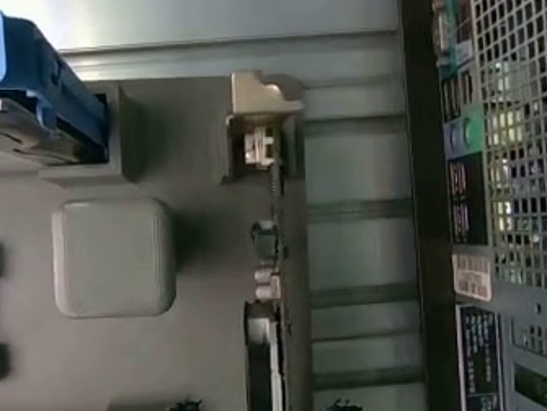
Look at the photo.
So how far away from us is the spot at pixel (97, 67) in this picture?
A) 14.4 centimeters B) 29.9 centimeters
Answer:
B
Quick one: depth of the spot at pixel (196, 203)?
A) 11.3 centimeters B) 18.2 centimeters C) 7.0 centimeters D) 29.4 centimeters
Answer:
D
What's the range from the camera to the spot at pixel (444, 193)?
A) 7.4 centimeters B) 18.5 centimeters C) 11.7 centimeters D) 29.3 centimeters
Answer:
D
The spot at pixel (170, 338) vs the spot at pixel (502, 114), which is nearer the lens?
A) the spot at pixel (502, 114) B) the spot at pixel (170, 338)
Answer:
A
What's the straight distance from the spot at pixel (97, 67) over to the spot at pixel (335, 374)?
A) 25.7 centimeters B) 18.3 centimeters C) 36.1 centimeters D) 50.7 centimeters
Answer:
B
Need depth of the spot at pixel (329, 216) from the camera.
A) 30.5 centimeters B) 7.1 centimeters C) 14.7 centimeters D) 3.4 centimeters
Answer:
A
